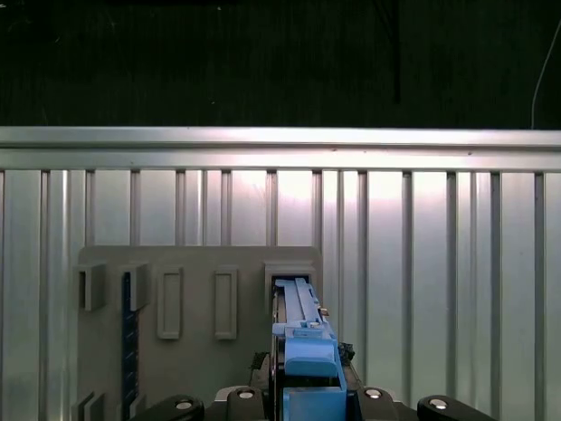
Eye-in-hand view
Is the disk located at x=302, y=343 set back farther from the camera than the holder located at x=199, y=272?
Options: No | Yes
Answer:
No
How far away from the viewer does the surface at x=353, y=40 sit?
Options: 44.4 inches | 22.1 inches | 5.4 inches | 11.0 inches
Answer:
44.4 inches
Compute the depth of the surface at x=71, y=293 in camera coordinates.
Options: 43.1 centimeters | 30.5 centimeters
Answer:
30.5 centimeters
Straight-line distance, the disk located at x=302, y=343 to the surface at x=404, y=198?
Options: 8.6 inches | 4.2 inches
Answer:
8.6 inches
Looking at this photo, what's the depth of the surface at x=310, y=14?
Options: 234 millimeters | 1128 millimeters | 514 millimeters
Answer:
1128 millimeters
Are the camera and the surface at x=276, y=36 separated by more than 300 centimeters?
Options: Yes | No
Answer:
No
